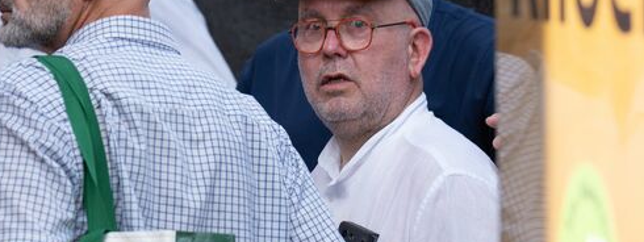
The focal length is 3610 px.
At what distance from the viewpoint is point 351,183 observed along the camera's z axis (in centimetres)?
702

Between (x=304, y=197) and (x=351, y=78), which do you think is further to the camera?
(x=351, y=78)

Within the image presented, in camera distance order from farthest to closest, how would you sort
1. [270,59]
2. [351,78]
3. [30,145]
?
[270,59]
[351,78]
[30,145]

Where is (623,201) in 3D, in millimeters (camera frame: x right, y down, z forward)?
(266, 71, 3177)

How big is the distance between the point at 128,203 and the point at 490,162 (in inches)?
65.1

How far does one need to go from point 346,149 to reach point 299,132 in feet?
3.28

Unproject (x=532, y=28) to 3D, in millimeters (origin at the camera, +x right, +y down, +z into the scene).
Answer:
(191, -84, 3270)

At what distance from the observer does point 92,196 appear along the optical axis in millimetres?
5401

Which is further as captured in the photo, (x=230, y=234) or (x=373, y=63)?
(x=373, y=63)

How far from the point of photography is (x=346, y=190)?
7016 millimetres

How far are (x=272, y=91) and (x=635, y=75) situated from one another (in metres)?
5.63

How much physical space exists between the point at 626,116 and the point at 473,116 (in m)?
5.13

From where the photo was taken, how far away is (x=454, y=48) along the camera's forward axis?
8.54 meters

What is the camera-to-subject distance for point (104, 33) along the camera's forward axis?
5.90 metres

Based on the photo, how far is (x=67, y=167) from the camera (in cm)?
533

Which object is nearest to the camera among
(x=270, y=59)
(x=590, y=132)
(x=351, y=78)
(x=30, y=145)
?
(x=590, y=132)

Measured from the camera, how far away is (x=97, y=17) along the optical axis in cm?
605

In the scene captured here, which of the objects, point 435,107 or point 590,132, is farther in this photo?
point 435,107

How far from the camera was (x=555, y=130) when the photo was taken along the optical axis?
10.7 feet

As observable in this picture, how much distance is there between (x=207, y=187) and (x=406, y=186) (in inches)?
45.8

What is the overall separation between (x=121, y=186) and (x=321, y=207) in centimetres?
68

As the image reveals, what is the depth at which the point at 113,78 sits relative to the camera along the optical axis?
18.3 ft

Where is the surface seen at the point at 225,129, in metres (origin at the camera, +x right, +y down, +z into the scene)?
(-0.15, 0.01, 5.74)
